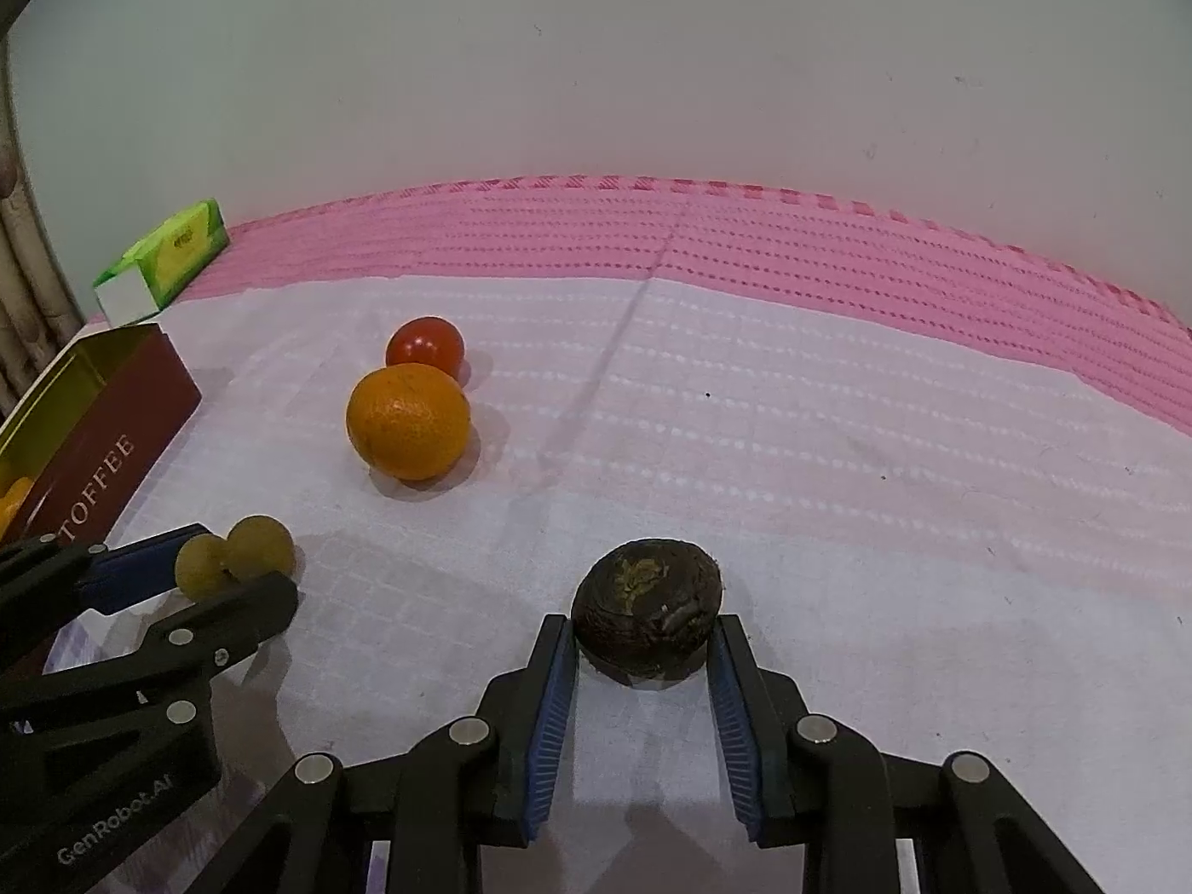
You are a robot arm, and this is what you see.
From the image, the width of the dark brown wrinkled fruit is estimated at 3.2 cm.
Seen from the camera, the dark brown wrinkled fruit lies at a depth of 10.9 cm.
